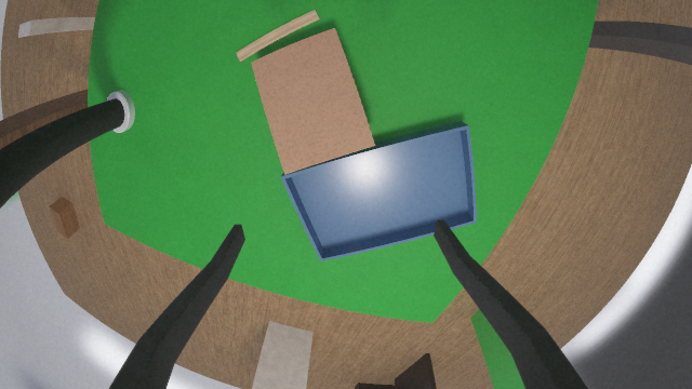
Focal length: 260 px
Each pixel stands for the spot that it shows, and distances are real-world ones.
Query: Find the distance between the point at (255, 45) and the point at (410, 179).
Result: 34.1 cm
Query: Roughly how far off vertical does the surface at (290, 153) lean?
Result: 73°
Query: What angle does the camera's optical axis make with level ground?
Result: 62°
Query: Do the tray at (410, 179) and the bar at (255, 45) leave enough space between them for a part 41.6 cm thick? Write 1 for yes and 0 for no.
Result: 0
